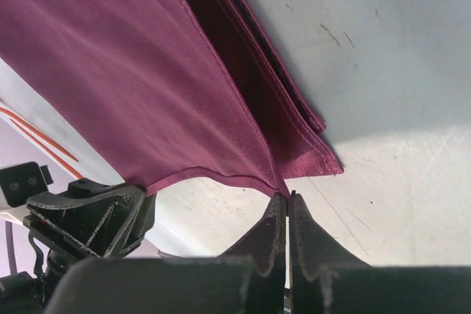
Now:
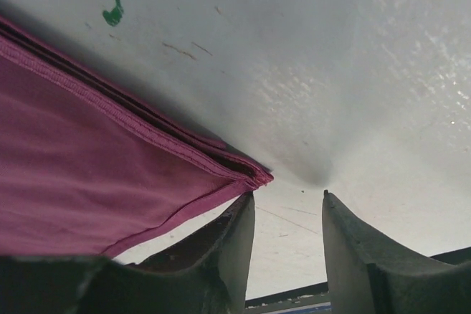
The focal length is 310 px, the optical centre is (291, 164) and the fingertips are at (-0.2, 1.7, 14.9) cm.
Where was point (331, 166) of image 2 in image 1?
[407, 189]
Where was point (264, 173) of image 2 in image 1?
[338, 165]
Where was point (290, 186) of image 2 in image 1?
[362, 192]
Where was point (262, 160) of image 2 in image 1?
[344, 153]
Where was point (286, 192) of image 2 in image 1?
[356, 195]
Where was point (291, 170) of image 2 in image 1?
[369, 177]
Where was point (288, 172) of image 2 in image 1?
[366, 177]
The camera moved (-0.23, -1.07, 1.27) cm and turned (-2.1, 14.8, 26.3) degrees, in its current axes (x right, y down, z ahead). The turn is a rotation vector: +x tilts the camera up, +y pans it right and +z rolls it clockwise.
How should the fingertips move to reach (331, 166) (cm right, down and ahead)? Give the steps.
In image 1: (407, 189)
Lens distortion: small
Without the rotation = (407, 189) rotated by (2.1, -14.8, -26.3) degrees = (321, 143)
Parallax in y = 143 - 166 = -23 px
Pixels from centre = 143 - 164 = -21 px
Depth = (focal length · move down - pixels from centre · move ahead) / parallax = (310 · (-1.07) - (-21) · 1.27) / (-23) = (-331.7 - (-26.67)) / (-23) = -305.03 / (-23) = 13.3 cm
Right of the camera = (x - centre x) · depth / focal length = (331 - 291) · 13.3 / 310 = 1.7 cm
Down from the camera = (y - centre y) · depth / focal length = (166 - 164) · 13.3 / 310 = 0.1 cm
From the fingertips = (right, down, depth) - fingertips = (1.7, 0.1, 13.3) - (-0.2, 1.7, 14.9) = (1.9, -1.6, -1.6) cm
Is that point where the fingertips would close? no
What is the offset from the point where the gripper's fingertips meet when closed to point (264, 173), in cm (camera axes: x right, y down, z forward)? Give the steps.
In image 1: (338, 165)
Lens distortion: small
Without the rotation = (338, 165) rotated by (2.1, -14.8, -26.3) degrees = (253, 151)
Parallax in y = 151 - 173 = -22 px
Pixels from centre = 151 - 164 = -13 px
Depth = (focal length · move down - pixels from centre · move ahead) / parallax = (310 · (-1.07) - (-13) · 1.27) / (-22) = (-331.7 - (-16.51)) / (-22) = -315.19 / (-22) = 14.3 cm
Right of the camera = (x - centre x) · depth / focal length = (264 - 291) · 14.3 / 310 = -1.2 cm
Down from the camera = (y - centre y) · depth / focal length = (173 - 164) · 14.3 / 310 = 0.4 cm
From the fingertips = (right, down, depth) - fingertips = (-1.2, 0.4, 14.3) - (-0.2, 1.7, 14.9) = (-1.0, -1.3, -0.6) cm
Is that point where the fingertips would close? maybe
